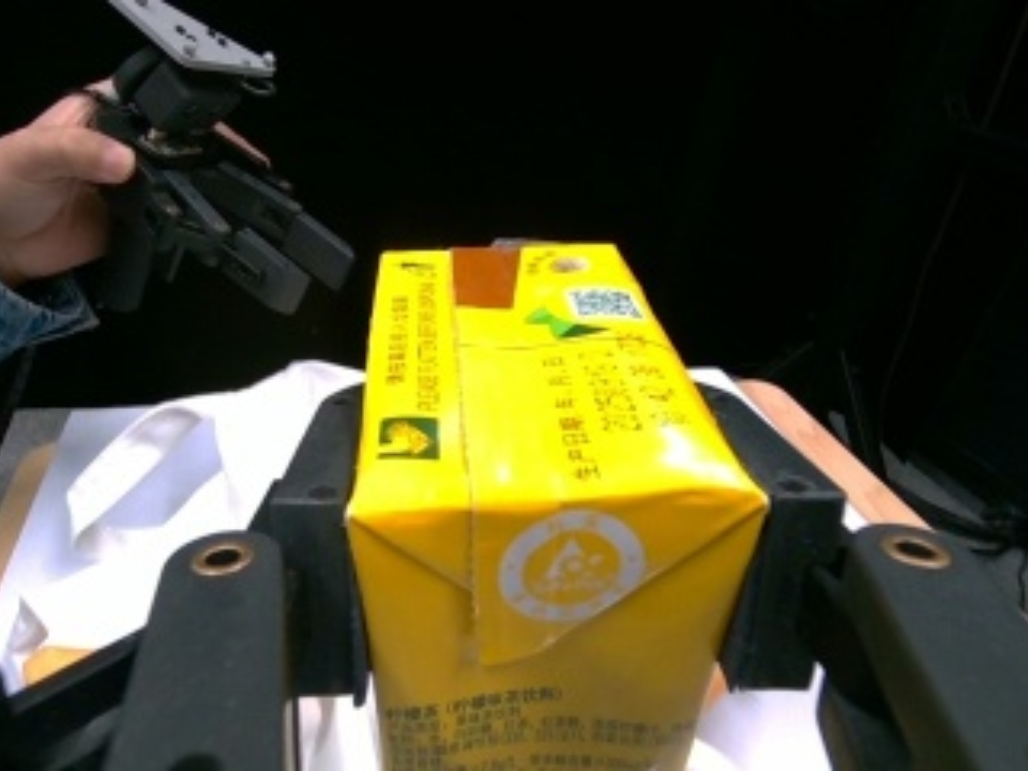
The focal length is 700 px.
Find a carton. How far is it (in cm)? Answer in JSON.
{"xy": [557, 505], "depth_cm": 6.5}
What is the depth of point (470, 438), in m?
0.072
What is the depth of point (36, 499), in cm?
41.6
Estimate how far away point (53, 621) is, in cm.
29.0
